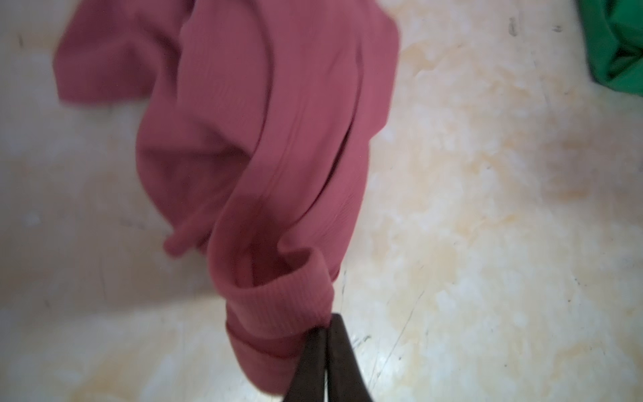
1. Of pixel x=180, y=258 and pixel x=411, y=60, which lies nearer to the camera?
Pixel x=180, y=258
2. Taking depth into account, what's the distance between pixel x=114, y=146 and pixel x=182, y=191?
~5.2 cm
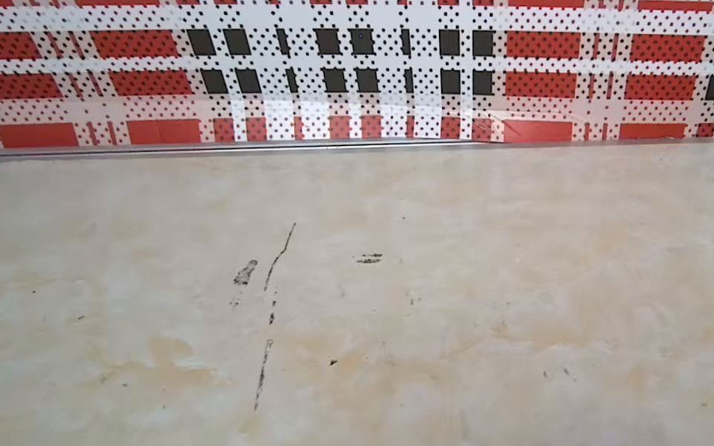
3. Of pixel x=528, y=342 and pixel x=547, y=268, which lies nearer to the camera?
Pixel x=528, y=342
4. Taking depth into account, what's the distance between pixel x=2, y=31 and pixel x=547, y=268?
~49.5 cm
